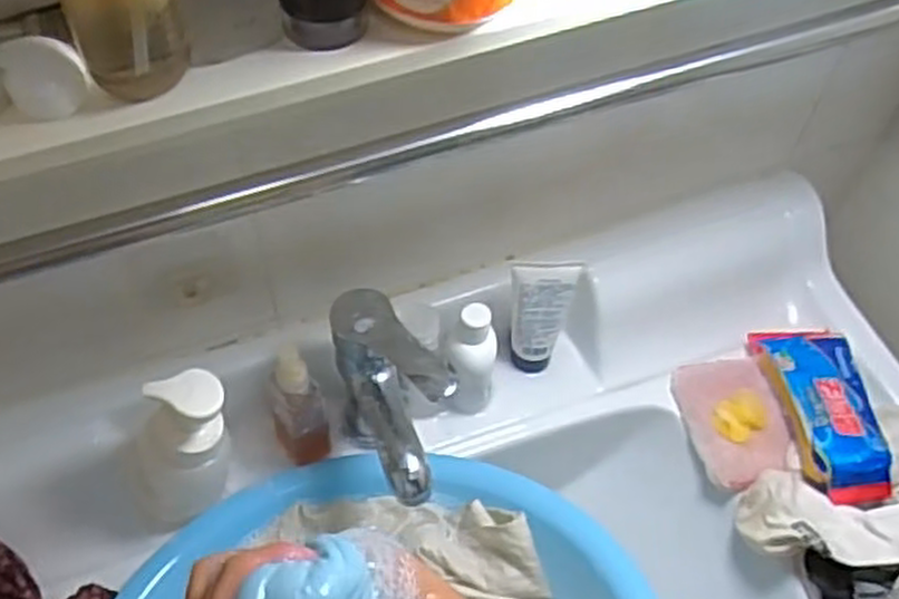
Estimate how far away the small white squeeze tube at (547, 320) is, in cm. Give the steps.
Edge pixels: (542, 262), (539, 373)
Actual span ~ 8.7 cm
Apparent span = sqrt((542 - 539)**2 + (373 - 262)**2) = 111 px
Focal length ~ 860 px
Depth = focal length * actual span / apparent span = 860 * 8.7 / 111 = 67.4 cm
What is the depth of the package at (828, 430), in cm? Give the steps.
Edge pixels: (791, 330), (868, 506)
Actual span ~ 14.7 cm
Apparent span = sqrt((868 - 791)**2 + (506 - 330)**2) = 192 px
Depth = focal length * actual span / apparent span = 860 * 14.7 / 192 = 65.8 cm
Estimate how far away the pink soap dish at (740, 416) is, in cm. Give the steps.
Edge pixels: (687, 364), (741, 490)
Actual span ~ 11.1 cm
Apparent span = sqrt((741 - 687)**2 + (490 - 364)**2) = 137 px
Depth = focal length * actual span / apparent span = 860 * 11.1 / 137 = 69.7 cm
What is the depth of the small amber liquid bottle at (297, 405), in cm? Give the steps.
Edge pixels: (283, 346), (314, 462)
Actual span ~ 8.9 cm
Apparent span = sqrt((314 - 283)**2 + (462 - 346)**2) = 120 px
Depth = focal length * actual span / apparent span = 860 * 8.9 / 120 = 63.8 cm
